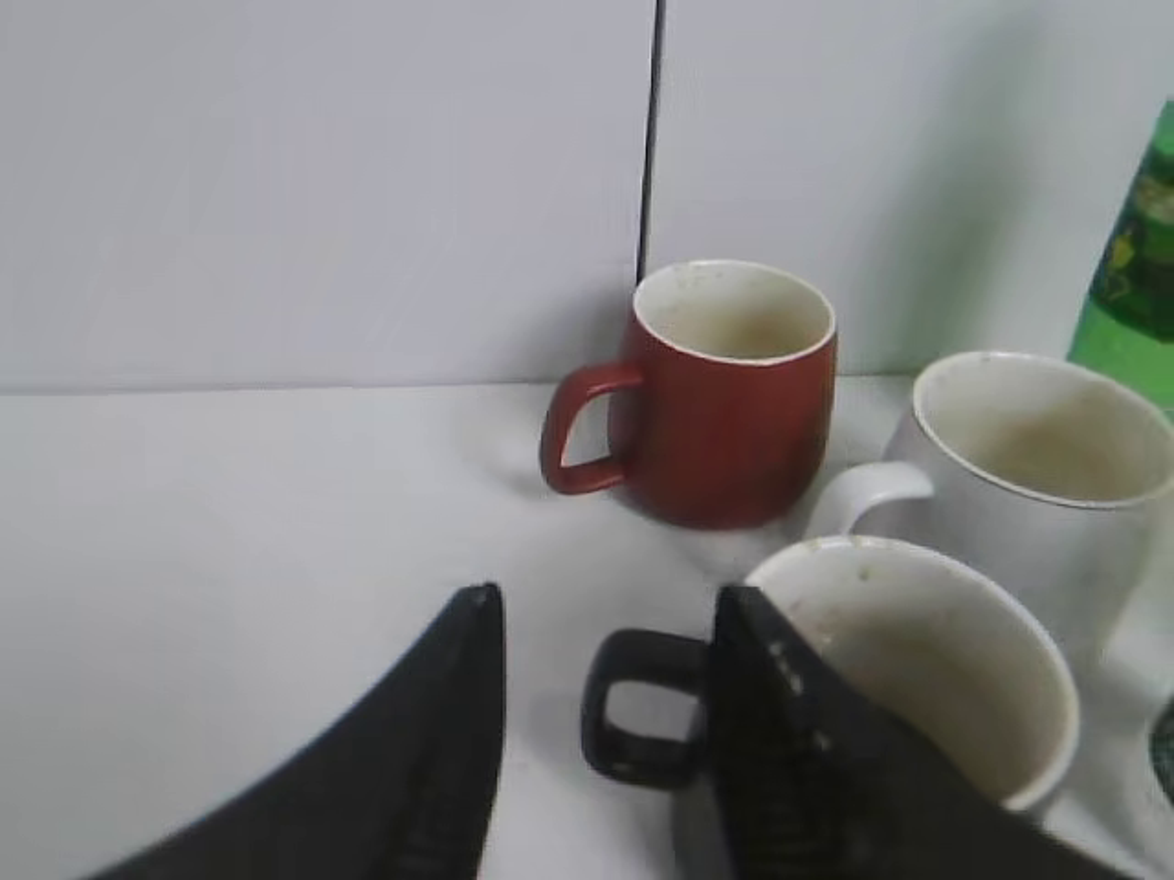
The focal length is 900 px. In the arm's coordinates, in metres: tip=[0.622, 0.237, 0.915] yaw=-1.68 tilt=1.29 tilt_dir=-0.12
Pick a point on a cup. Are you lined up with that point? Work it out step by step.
Cup: pixel (916, 671)
Where the gripper would land if it went straight down: below the image
Offset right in the image ~ 0.094 m
Offset up in the image ~ 0.085 m
Image right, in the arm's axes = (cos(yaw), sin(yaw)) = (cos(-1.68), sin(-1.68)) = (-0.109, -0.994)
Image up, in the arm's axes = (-sin(yaw), cos(yaw)) = (0.994, -0.109)
Move = offset right * image right + offset up * image up = 0.094 * (-0.109, -0.994) + 0.085 * (0.994, -0.109) = (0.074, -0.103) m
Goal = tip + move = (0.622, 0.237) + (0.074, -0.103) = (0.696, 0.134) m
Length of the move = sqrt(0.074**2 + (-0.103)**2) = 0.127 m
Lined up (within 0.02 m)? 0.127 >= 0.02, so no
